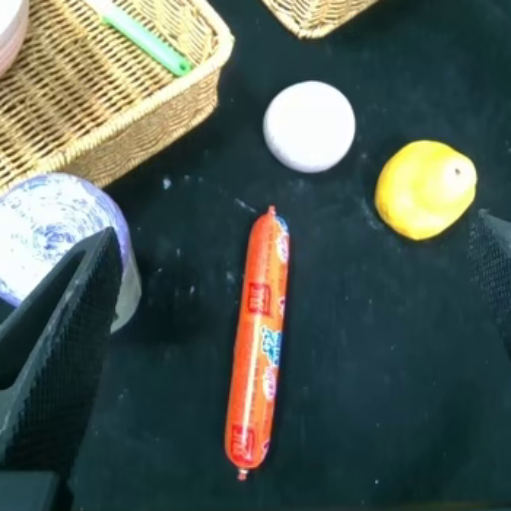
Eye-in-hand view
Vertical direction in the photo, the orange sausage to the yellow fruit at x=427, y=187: up.
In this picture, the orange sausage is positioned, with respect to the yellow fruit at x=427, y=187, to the left.
